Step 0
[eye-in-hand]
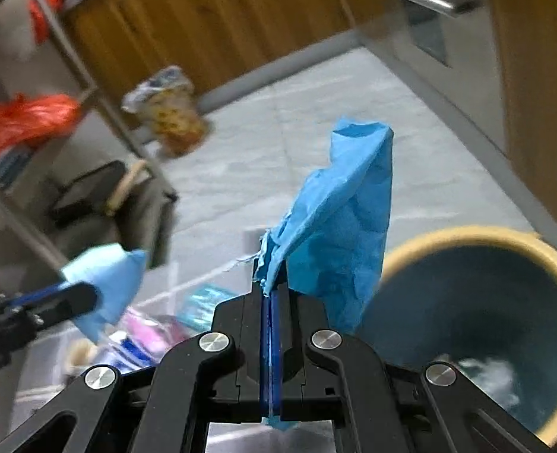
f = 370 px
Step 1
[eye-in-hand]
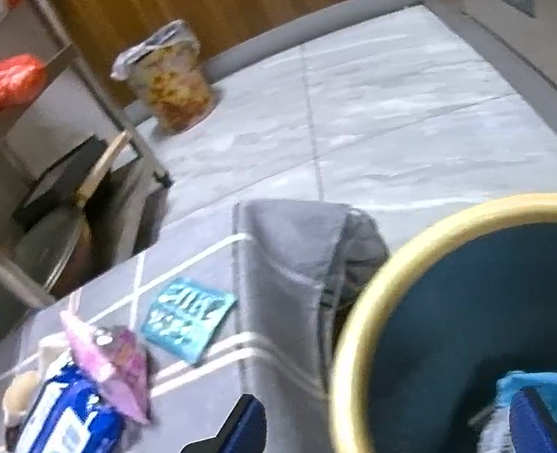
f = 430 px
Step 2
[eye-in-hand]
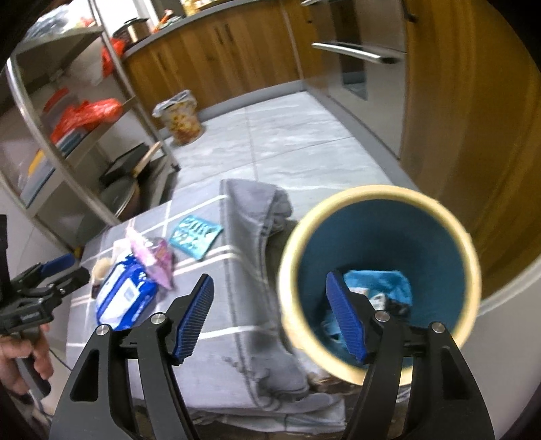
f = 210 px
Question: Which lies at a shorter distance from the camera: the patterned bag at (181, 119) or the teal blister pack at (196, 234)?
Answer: The teal blister pack

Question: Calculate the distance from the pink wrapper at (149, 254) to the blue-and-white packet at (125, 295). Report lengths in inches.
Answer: 3.3 in

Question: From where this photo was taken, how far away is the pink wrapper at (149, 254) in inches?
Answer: 11.1 in

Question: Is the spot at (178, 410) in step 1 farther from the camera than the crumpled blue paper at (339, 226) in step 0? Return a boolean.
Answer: True

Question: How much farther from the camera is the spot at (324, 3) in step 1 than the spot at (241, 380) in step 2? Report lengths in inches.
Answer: 45.1 in

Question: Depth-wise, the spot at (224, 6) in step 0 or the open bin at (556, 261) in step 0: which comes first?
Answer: The open bin at (556, 261) in step 0

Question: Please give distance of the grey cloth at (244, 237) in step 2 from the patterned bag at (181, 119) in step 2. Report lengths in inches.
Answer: 40.6 in

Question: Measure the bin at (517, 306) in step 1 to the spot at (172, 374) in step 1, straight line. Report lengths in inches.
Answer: 11.8 in

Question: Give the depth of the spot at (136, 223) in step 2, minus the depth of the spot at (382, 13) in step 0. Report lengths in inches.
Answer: -18.8 in

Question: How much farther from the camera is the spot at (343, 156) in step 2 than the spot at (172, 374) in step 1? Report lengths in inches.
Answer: 15.3 in

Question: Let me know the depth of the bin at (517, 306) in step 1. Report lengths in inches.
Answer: 11.9 in

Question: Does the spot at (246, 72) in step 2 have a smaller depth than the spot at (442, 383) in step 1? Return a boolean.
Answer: False

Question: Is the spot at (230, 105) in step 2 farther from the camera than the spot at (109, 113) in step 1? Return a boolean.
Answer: True

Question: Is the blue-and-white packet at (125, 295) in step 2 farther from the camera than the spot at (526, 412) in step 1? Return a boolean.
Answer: True

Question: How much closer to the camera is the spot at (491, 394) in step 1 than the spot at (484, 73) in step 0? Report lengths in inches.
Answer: 5.2 in

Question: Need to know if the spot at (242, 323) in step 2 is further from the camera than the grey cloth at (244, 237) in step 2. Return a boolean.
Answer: False

